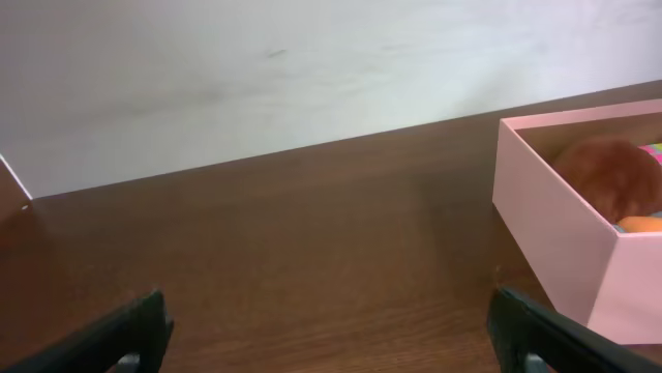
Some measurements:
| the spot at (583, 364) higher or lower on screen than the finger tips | lower |
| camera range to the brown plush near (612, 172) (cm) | 28.7 |
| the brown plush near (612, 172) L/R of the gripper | right |
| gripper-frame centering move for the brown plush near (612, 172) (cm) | right: 24.3, down: 4.3 |
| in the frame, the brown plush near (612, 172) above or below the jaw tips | above |
